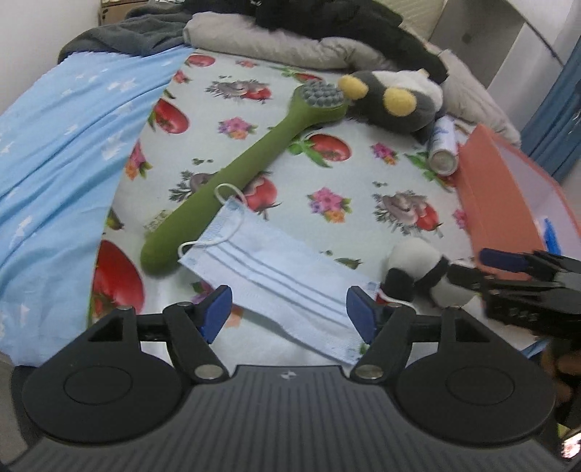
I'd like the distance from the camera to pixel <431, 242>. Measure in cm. 33.7
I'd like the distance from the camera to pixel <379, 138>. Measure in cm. 46.8
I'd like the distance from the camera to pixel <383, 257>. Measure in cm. 30.1
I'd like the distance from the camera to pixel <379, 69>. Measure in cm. 60.0
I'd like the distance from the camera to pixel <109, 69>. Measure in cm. 42.7
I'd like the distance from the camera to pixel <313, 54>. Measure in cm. 57.2
